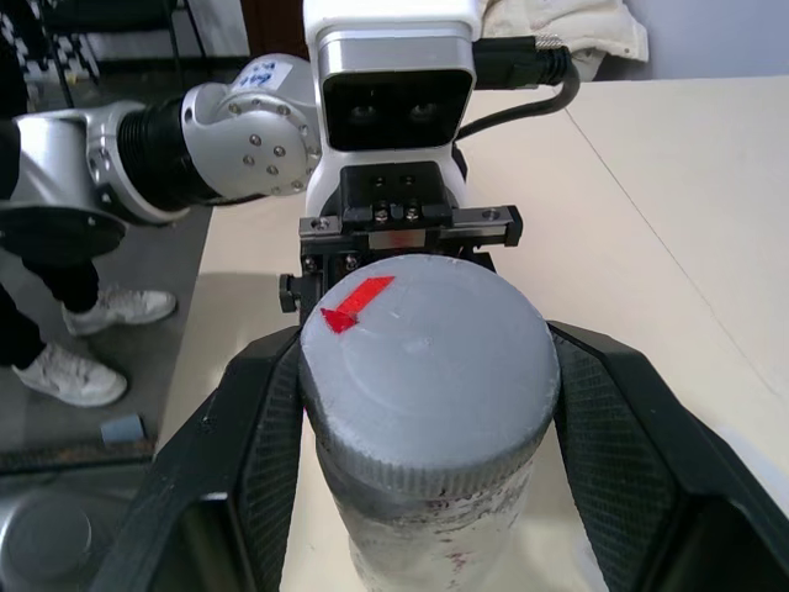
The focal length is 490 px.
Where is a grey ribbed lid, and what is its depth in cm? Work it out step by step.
Location: (432, 397)
Opposite edges: (302, 376), (557, 376)
Size in the image = 557 - 302 = 255 px
Actual size ≈ 4.5 cm
Depth = focal length * actual size / size in the image = 490 * 4.5 / 255 = 8.6 cm
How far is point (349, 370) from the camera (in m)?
0.084
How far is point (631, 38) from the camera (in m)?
0.936
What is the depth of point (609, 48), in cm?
93.3
